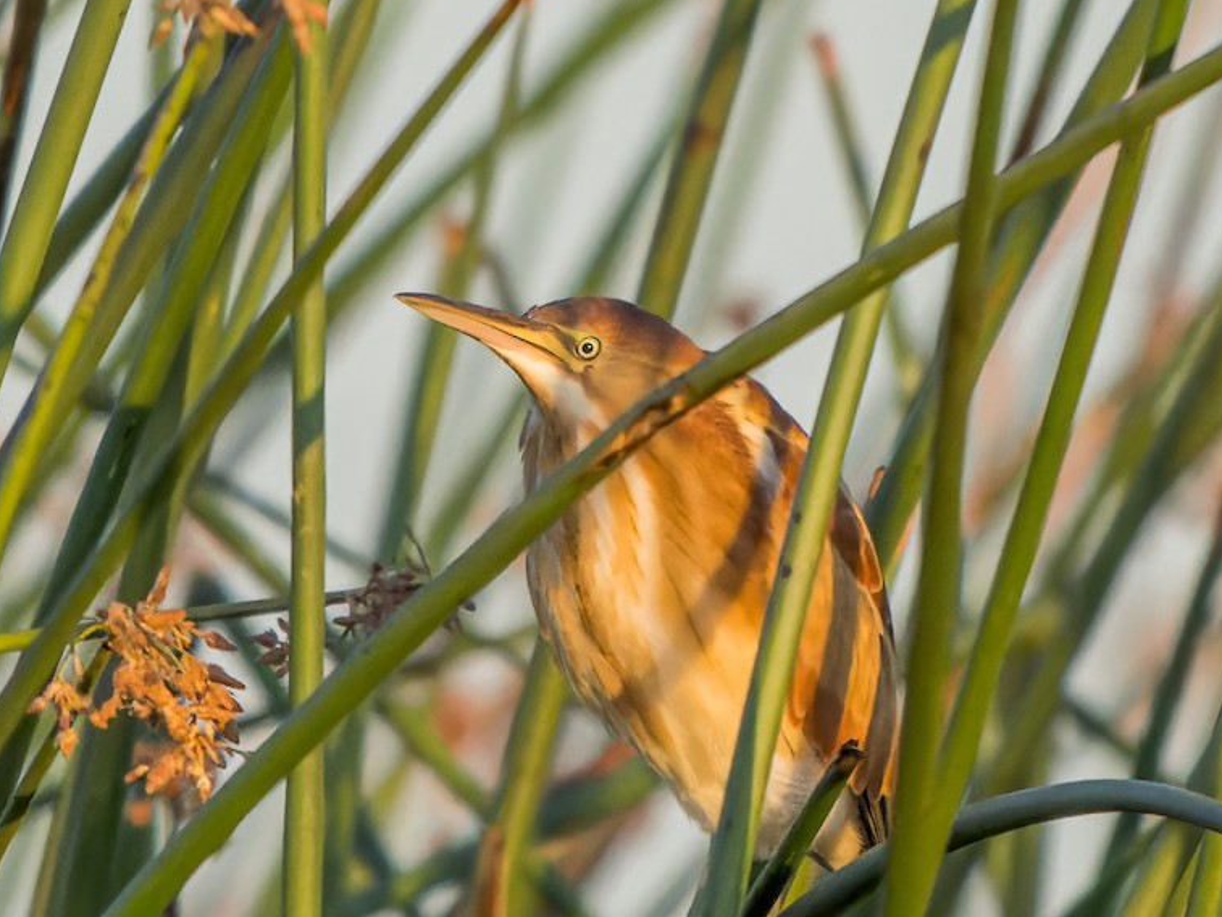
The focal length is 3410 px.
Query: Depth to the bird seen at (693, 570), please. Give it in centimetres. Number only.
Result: 89.4
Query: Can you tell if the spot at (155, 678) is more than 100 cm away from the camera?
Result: no
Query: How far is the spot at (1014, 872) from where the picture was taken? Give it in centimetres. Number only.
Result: 90.0
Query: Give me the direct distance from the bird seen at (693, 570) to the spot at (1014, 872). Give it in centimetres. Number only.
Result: 11.6
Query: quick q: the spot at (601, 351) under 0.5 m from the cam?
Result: no
